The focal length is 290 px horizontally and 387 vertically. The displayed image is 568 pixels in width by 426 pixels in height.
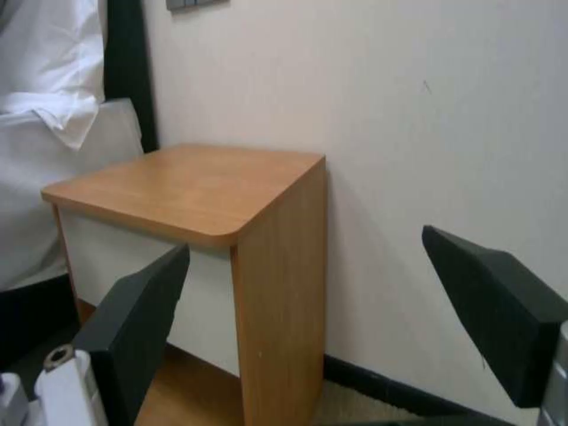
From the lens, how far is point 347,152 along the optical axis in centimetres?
57.6

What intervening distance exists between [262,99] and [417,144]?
0.321 m

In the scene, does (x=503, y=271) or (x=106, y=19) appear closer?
(x=503, y=271)

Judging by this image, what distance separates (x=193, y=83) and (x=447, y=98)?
21.46 inches

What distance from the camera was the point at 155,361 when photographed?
0.307 ft

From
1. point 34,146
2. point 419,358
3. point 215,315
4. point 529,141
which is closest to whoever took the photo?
point 215,315

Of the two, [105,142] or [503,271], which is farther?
[105,142]

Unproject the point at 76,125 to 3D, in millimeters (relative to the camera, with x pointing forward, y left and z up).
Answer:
(565, 414, 132)

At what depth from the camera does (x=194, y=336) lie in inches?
16.02

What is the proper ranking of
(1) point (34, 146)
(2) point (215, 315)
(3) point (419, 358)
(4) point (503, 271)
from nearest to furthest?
(4) point (503, 271) < (2) point (215, 315) < (1) point (34, 146) < (3) point (419, 358)

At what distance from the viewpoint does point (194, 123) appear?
0.724 m

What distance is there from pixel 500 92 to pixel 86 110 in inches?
29.71

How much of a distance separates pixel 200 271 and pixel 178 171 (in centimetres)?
22.4

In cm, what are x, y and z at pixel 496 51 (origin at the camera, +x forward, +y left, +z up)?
(43.5, -32.4, 18.6)

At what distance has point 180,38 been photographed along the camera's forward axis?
679 millimetres

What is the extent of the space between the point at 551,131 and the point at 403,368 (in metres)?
0.437

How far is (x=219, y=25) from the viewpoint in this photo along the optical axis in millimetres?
627

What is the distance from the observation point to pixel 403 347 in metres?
0.631

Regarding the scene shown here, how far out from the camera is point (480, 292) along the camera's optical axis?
0.094 meters

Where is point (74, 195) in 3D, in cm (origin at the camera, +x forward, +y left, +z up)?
(44.0, 32.4, 2.1)

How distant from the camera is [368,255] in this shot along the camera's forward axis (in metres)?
0.611

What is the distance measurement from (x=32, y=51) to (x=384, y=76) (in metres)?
0.688

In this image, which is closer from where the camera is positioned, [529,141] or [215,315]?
[215,315]
